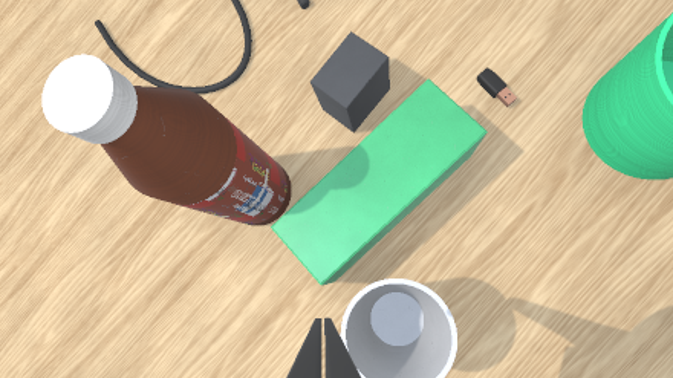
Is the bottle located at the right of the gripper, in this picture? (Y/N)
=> N
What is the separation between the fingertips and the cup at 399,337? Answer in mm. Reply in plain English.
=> The gap between the jaw tips and the cup at 399,337 is about 162 mm.
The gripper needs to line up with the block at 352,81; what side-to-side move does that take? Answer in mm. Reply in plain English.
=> The arm's lateral step to align the jaws with the block at 352,81 is 21 mm right.
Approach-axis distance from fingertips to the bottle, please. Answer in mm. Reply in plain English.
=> The approach depth from the fingertips to the bottle is about 41 mm.
